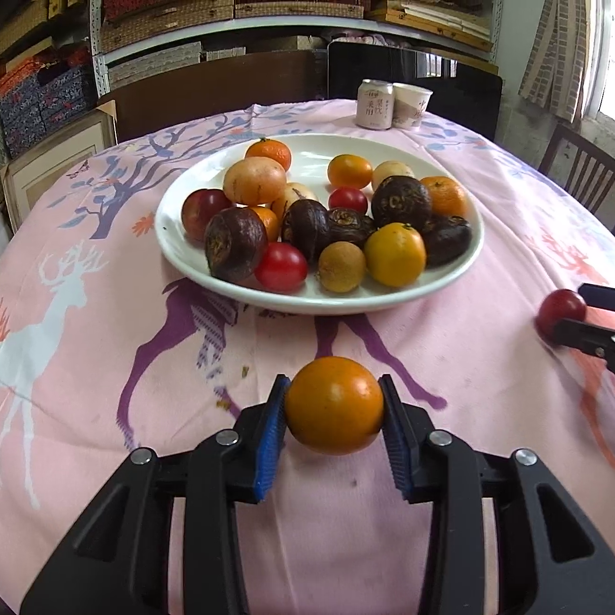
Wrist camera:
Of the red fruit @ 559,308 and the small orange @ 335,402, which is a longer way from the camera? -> The red fruit
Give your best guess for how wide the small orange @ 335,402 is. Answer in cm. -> Approximately 3.5 cm
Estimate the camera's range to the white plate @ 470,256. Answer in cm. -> Approximately 16.4 cm
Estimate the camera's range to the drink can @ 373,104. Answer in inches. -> Approximately 15.6 in
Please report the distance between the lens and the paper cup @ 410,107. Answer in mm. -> Approximately 405 mm
